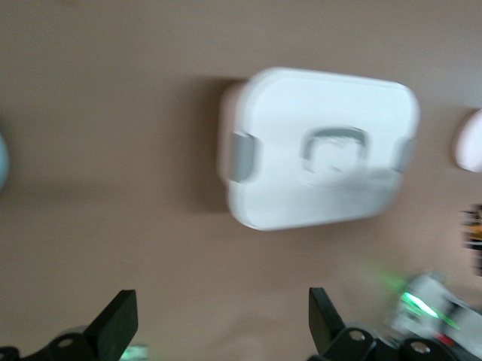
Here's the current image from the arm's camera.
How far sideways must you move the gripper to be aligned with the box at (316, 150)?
Right: 121mm
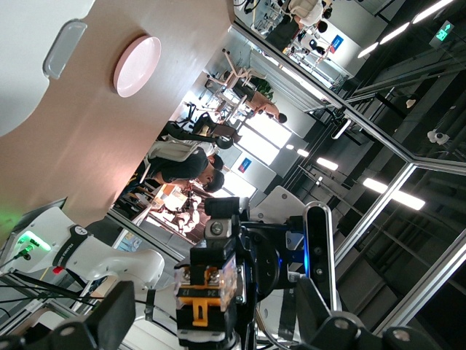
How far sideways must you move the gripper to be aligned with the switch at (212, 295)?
Left: 3mm
